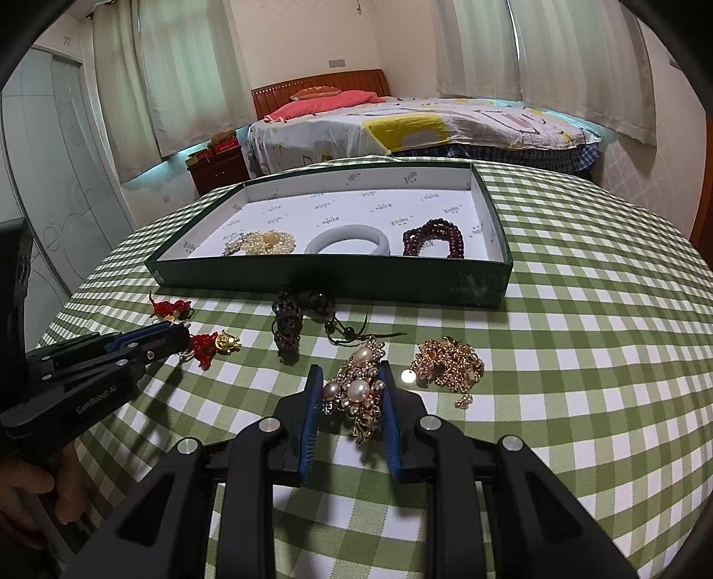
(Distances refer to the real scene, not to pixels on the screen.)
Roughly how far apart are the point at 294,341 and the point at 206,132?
253.7 cm

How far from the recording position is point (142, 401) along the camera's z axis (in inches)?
5.76

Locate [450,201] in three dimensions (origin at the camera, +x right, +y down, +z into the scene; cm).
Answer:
(11.4, -11.6, 27.3)

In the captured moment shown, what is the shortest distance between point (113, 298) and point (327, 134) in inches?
25.30

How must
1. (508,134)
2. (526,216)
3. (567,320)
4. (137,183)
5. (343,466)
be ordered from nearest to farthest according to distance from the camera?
(343,466) < (567,320) < (526,216) < (508,134) < (137,183)

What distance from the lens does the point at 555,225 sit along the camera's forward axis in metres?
0.216

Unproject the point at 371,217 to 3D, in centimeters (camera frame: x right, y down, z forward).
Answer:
(2.5, -9.1, 27.0)

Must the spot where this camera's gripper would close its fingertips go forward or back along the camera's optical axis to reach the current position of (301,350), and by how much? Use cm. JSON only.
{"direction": "forward", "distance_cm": 3.1}

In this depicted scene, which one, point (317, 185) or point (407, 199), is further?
point (317, 185)

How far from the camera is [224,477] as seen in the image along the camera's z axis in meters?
0.062

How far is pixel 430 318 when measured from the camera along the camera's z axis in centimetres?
16.1

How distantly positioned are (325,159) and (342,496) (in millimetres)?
806

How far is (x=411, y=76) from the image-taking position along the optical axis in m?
1.835

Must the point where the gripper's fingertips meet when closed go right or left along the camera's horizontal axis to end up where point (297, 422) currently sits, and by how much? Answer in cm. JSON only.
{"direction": "left", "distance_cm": 1.7}

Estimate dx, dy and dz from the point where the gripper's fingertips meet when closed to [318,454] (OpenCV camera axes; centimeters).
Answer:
(-1.4, 3.2, -1.7)

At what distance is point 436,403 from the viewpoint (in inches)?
4.76

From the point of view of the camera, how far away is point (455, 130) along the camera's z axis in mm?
549

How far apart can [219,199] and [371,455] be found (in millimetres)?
367

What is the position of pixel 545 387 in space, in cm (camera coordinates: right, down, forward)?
(10.3, 4.3, 11.0)

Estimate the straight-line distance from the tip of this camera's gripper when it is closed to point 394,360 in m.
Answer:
0.029

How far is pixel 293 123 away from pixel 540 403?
1166 millimetres

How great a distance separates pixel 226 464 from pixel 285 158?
1.322 meters

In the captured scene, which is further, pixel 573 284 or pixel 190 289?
pixel 190 289

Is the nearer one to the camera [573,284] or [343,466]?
[343,466]

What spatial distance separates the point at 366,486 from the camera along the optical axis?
9.8 cm

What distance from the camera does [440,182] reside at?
29.5 centimetres

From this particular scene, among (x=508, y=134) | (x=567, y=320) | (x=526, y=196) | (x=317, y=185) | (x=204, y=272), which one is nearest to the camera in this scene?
(x=567, y=320)
